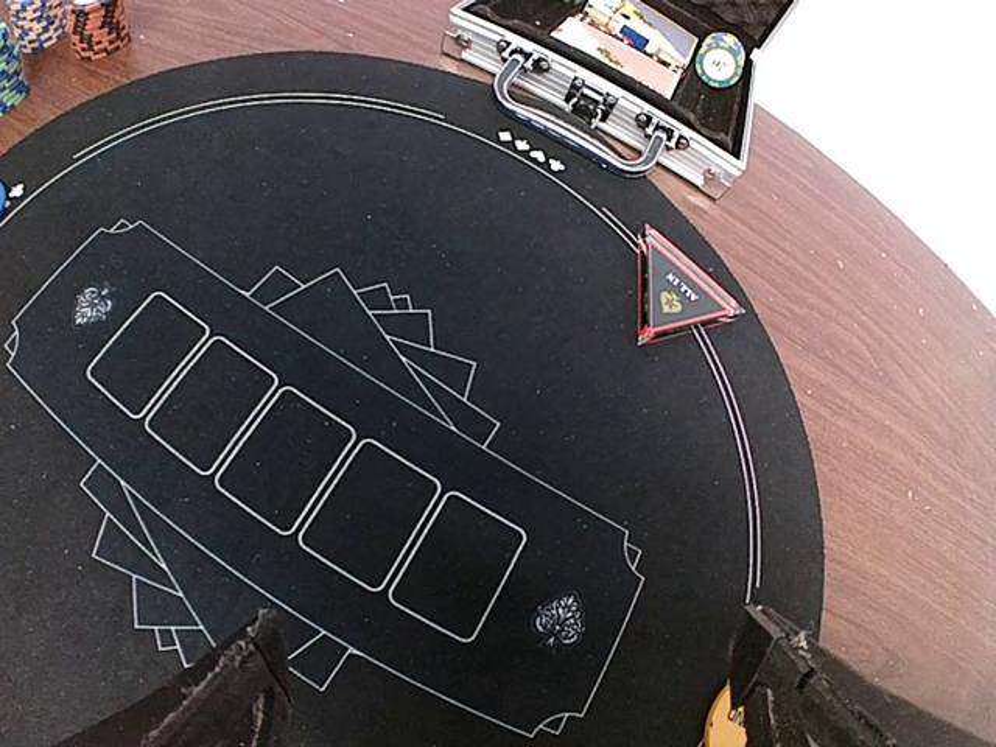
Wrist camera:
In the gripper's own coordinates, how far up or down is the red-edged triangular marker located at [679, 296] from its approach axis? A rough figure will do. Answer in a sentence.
The gripper's vertical error to the red-edged triangular marker located at [679, 296], expressed in its own frame, is 2 centimetres up.
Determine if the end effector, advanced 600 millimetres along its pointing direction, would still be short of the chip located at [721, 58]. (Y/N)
N.
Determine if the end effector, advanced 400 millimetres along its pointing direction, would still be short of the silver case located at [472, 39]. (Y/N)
N.
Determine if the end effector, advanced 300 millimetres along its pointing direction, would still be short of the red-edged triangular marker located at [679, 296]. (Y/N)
N.
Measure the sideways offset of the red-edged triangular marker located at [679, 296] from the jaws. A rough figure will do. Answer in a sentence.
The lateral offset of the red-edged triangular marker located at [679, 296] from the gripper fingertips is 8 centimetres right.
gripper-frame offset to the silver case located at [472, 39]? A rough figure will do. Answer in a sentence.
In the gripper's own frame, the offset from the fingertips to the silver case located at [472, 39] is 2 centimetres left, 16 centimetres up and 28 centimetres forward.
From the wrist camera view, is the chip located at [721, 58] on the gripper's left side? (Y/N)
N.
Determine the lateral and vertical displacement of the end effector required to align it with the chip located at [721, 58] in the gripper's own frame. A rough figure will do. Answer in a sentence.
Aligning the claw with the chip located at [721, 58] in the gripper frame takes 17 centimetres right and 18 centimetres up.
